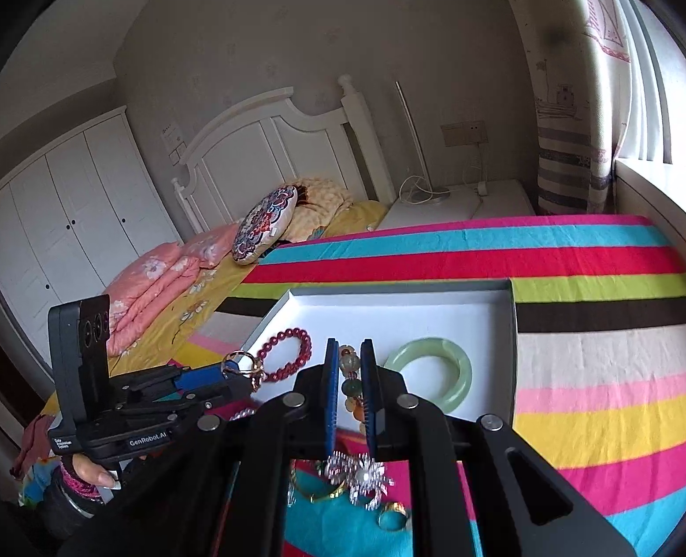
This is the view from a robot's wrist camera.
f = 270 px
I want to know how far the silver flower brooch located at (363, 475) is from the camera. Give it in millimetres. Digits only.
156
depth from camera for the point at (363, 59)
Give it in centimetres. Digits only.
80.7
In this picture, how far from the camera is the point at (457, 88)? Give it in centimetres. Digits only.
74.9
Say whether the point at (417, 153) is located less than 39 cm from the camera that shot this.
No
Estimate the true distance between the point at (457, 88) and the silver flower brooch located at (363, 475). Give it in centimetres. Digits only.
110.4
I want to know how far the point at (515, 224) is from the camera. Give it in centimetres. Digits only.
36.4
